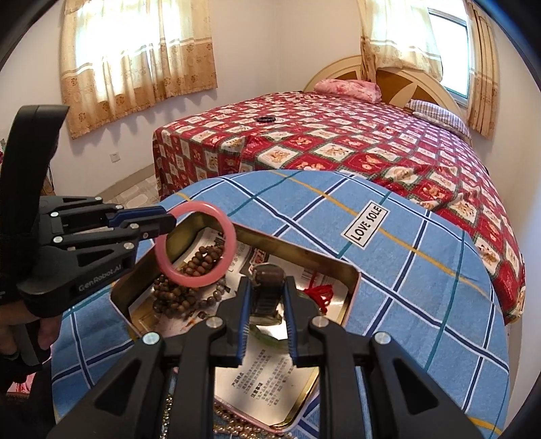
[INFO] viewer distance to pixel 296,268 (cm): 21.2
[INFO] pixel 132,133 depth (cm): 143.9
[INFO] distance from camera to pixel 416,100 (cm): 112.5
[INFO] pixel 216,303 camera depth (cm): 19.8
[INFO] lens-to-pixel 326,102 distance (cm): 119.7
[INFO] pixel 296,268 distance from pixel 326,102 (cm): 141.4
[INFO] camera depth of pixel 396,129 (cm): 74.5
